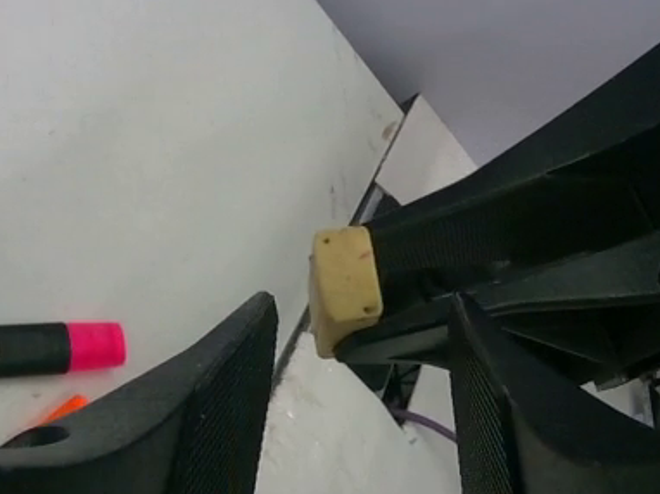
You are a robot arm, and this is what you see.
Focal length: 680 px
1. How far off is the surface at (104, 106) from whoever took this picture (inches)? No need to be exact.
18 inches
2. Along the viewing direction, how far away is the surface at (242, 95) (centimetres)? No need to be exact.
57 centimetres
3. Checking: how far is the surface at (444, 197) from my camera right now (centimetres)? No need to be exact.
16 centimetres
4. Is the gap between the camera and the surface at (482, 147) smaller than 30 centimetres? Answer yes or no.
No
